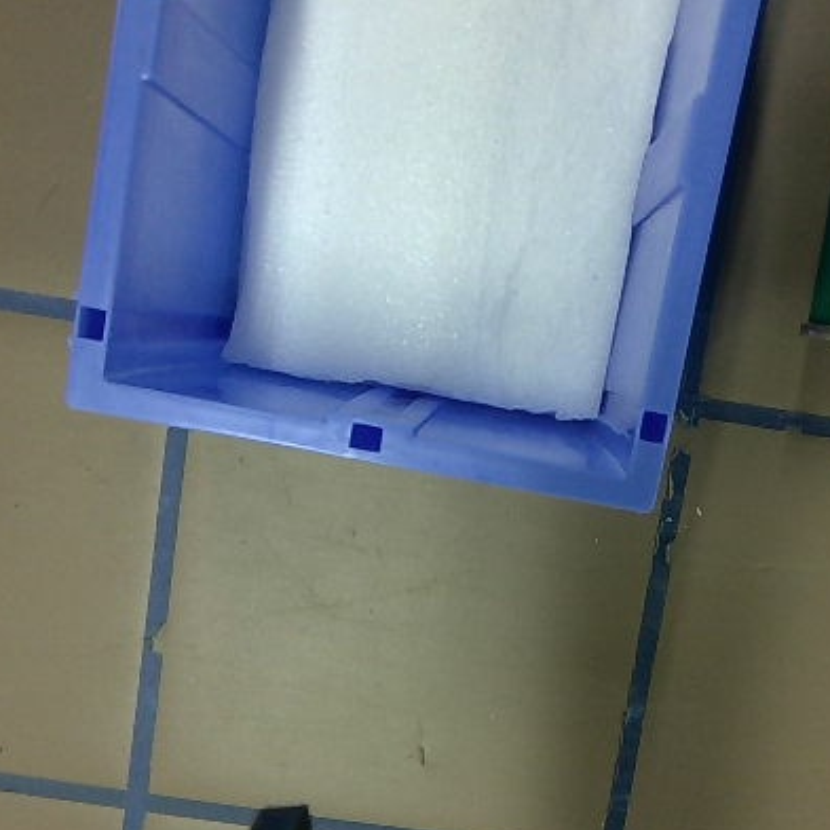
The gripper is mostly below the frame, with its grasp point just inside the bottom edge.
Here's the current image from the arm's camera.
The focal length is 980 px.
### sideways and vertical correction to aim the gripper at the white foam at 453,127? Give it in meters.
left: 0.046 m, up: 0.175 m

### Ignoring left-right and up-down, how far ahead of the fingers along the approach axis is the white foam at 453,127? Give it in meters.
0.280 m

